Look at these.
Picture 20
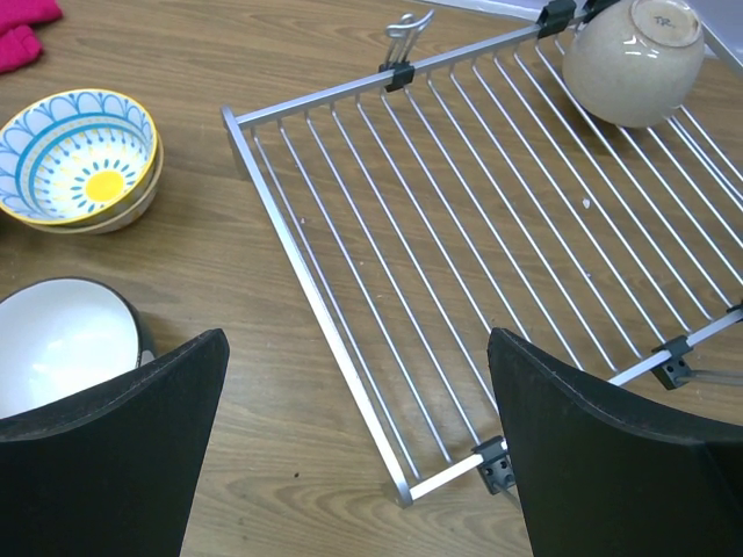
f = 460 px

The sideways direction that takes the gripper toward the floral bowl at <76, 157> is left.
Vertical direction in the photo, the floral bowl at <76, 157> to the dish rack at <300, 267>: down.
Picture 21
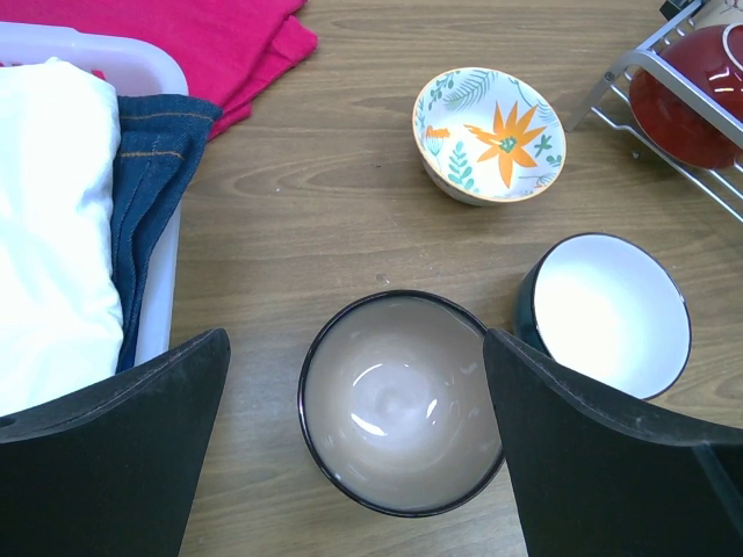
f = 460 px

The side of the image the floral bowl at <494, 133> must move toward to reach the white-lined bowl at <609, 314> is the right.
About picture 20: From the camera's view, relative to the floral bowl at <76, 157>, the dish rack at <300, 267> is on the right.
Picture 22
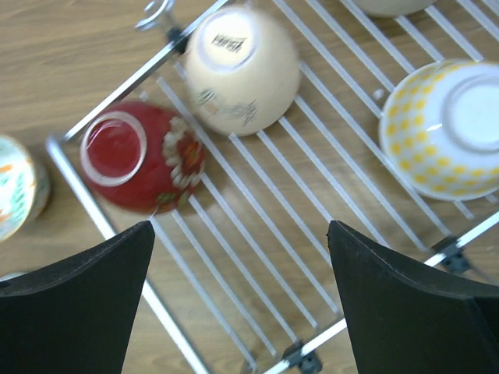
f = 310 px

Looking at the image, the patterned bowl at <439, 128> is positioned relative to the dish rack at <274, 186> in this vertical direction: up.
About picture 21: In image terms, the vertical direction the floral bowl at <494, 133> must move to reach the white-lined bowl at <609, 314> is down.
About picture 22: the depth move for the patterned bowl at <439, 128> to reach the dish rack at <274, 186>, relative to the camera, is farther
